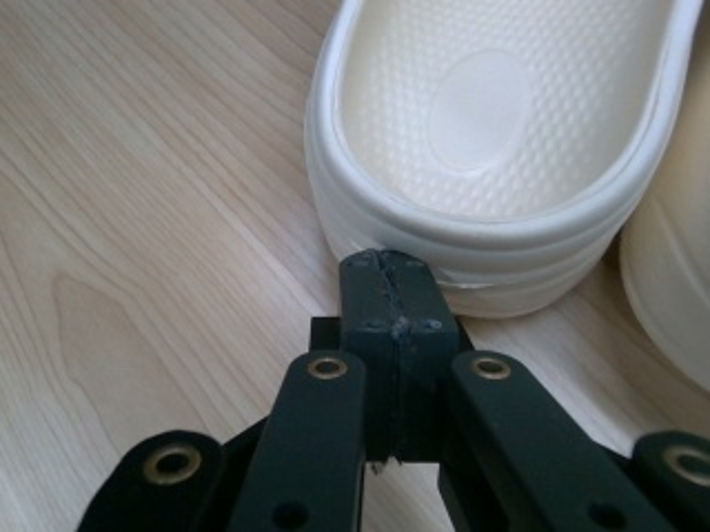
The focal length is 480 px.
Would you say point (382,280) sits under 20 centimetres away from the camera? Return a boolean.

true

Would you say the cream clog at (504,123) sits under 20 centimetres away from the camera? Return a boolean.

true

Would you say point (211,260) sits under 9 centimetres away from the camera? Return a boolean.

false

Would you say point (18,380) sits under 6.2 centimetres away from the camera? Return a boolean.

false

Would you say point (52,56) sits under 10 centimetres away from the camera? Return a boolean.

false

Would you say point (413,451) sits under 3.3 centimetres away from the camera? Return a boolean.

false

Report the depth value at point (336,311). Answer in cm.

14.1 centimetres

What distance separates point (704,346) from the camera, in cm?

11.6 centimetres

